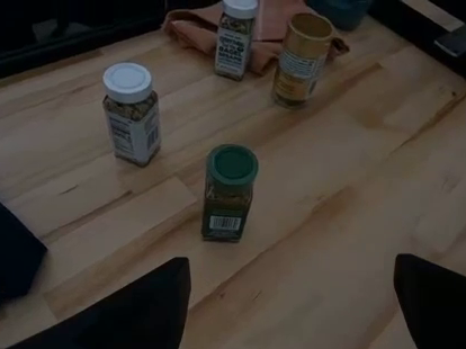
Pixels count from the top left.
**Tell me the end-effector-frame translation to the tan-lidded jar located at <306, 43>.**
right by 4.4 cm, then up by 9.0 cm, then forward by 38.2 cm

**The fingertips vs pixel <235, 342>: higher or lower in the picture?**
higher

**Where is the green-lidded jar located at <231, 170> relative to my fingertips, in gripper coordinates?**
left by 3.5 cm, then down by 2.2 cm, then forward by 20.5 cm

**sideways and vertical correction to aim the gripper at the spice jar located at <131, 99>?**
left by 13.4 cm, then up by 3.3 cm

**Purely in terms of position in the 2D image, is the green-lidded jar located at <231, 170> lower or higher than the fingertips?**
higher

